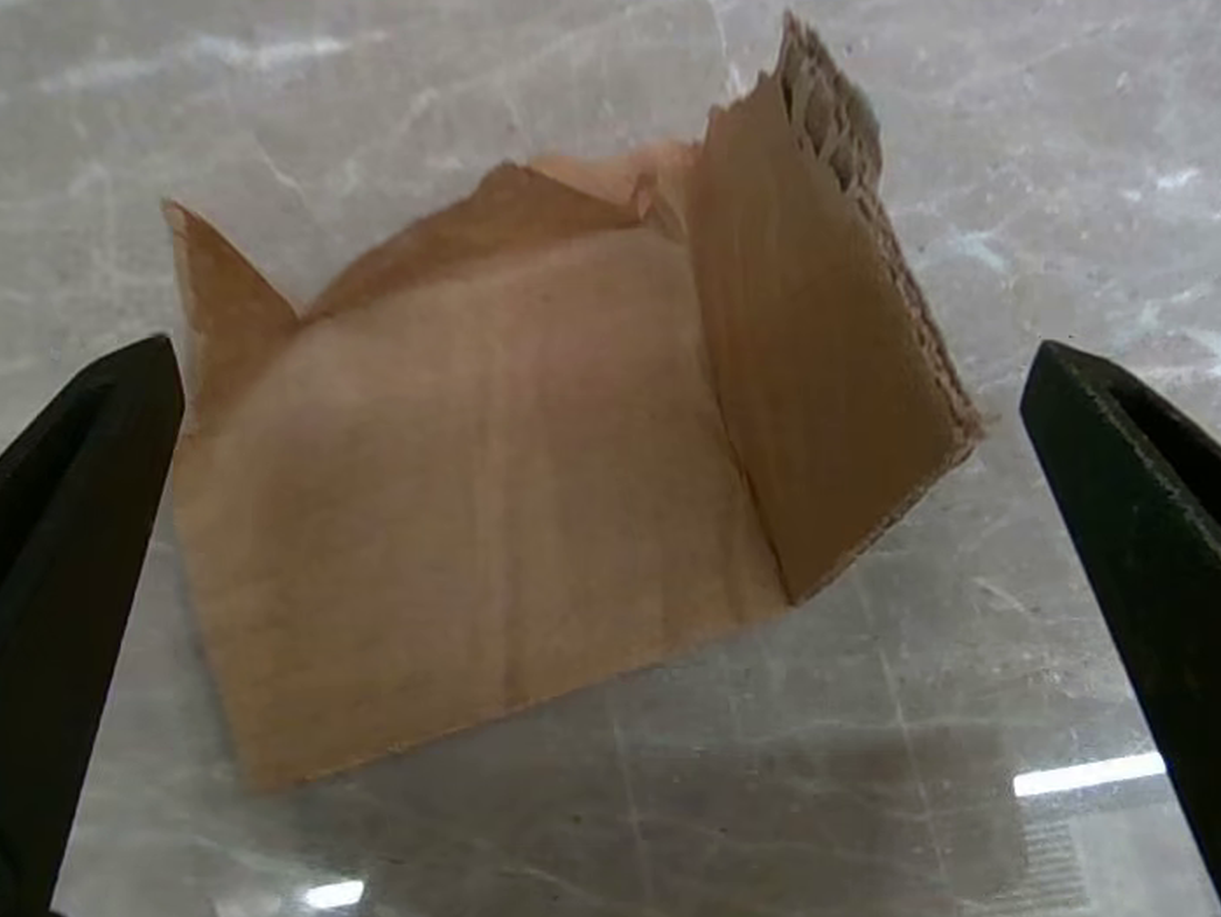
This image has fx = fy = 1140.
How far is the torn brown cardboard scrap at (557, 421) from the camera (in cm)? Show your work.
Physical size ≈ 7.7 cm
Edge pixels: (484, 181), (633, 668)
Apparent size = sqrt((633 - 484)^2 + (668 - 181)^2) = 509 px
Depth = focal length * physical size / apparent size = 1140 * 7.7 / 509 = 17.2 cm
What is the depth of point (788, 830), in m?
0.158
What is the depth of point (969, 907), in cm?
15.4
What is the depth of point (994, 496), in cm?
16.9
